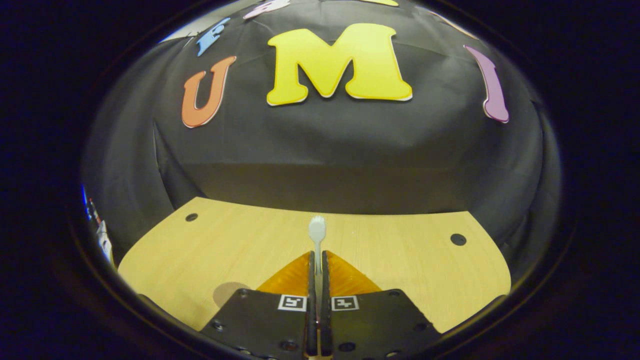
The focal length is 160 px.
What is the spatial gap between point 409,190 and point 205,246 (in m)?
0.519

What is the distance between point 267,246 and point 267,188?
209 millimetres

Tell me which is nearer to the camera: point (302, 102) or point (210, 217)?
point (302, 102)

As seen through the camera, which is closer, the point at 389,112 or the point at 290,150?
the point at 389,112

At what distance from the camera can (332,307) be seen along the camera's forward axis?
63mm

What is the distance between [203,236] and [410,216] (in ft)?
1.737

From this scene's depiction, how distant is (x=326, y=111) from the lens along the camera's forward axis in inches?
12.66

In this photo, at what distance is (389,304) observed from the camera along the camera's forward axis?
60 millimetres

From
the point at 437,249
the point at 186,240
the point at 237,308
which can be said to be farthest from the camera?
the point at 186,240

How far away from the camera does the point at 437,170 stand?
0.327 meters

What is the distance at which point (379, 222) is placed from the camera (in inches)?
14.49

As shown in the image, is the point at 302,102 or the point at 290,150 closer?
the point at 302,102

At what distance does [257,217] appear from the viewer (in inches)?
16.52

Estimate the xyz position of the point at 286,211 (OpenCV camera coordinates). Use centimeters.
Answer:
(-8.4, 4.9, 44.0)

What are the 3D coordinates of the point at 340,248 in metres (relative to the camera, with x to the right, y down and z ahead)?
(0.044, 0.115, 0.302)

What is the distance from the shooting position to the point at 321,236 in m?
0.133

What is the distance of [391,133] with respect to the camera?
312 millimetres

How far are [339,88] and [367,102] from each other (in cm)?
7.1

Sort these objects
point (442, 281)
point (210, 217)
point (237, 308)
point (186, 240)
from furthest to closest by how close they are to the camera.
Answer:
point (210, 217) > point (186, 240) > point (442, 281) > point (237, 308)

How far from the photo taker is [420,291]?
0.177 meters

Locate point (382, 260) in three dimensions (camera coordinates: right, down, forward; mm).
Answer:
(116, 132, 259)

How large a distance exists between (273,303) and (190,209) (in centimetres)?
59.5

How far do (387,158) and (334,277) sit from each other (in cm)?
32.8
